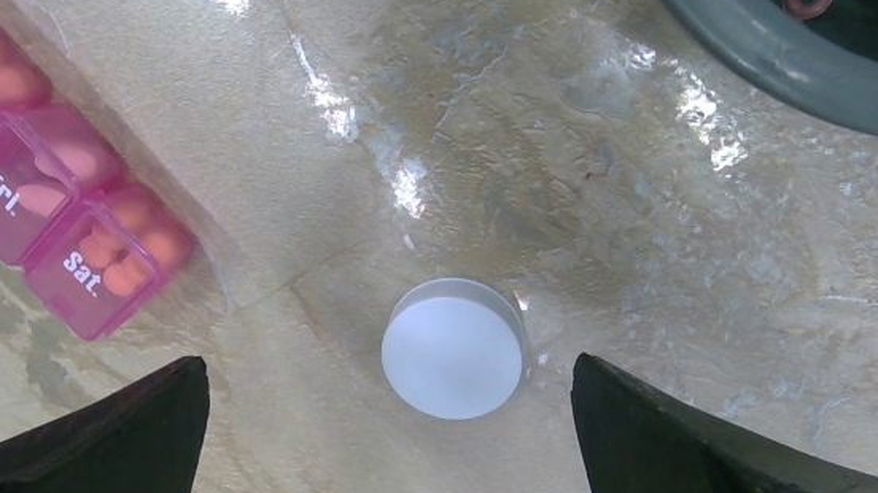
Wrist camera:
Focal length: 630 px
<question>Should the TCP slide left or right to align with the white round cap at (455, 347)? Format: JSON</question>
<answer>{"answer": "right"}</answer>
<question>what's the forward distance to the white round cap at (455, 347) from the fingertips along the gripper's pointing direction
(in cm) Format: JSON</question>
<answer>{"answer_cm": 1.5}</answer>
